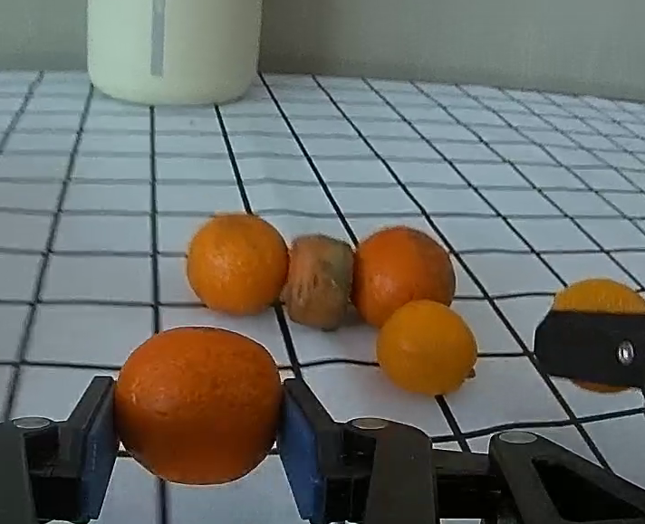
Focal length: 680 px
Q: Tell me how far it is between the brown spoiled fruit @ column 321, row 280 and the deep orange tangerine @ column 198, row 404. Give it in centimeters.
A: 11.7 centimetres.
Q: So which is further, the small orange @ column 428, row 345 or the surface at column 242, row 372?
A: The small orange @ column 428, row 345.
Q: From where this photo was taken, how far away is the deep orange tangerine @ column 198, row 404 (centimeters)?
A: 12.7 centimetres.
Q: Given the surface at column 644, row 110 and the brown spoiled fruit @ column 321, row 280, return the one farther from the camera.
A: The surface at column 644, row 110.
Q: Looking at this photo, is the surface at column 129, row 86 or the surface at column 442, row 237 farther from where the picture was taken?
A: The surface at column 129, row 86.
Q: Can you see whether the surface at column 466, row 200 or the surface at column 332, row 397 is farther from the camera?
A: The surface at column 466, row 200.
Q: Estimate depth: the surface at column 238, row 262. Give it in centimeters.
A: 24.1 centimetres.
